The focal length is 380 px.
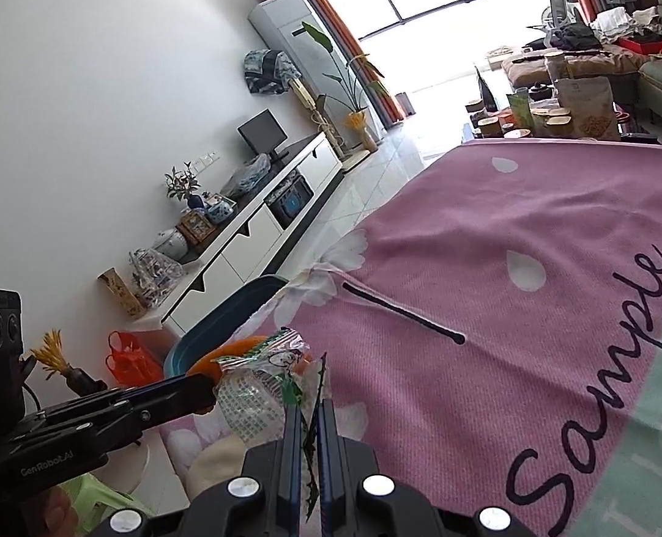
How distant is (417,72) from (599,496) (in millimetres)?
4898

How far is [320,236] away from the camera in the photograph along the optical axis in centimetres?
231.5

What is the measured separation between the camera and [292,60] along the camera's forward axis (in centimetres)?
299.3

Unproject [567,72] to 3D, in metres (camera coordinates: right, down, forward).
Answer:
(1.053, -0.917, 1.267)

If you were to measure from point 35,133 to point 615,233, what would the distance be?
2.24 m

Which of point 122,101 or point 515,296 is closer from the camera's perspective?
point 515,296

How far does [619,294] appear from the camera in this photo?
16.2cm

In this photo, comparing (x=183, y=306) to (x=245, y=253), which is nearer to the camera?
(x=183, y=306)

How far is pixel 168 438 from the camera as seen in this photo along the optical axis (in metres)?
0.24

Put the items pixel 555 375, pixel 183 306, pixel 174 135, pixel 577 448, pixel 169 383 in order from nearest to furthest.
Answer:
1. pixel 577 448
2. pixel 555 375
3. pixel 169 383
4. pixel 183 306
5. pixel 174 135

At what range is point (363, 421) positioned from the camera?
183 mm

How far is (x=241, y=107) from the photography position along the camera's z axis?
2714 mm

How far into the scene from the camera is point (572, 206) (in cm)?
23.3

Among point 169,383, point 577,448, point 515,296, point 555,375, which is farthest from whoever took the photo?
point 515,296

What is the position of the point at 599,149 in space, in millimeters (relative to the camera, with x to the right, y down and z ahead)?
(247, -119, 271)

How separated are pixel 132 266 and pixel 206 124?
1.20 meters

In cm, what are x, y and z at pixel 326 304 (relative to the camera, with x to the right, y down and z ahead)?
(-0.3, 2.7, 28.4)

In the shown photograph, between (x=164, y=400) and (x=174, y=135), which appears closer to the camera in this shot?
(x=164, y=400)

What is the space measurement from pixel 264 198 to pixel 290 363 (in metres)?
2.15

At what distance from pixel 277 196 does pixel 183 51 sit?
1.41m

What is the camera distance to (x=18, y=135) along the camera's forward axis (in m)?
1.36

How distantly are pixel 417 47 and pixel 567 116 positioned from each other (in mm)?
4080

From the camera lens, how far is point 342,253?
328 mm
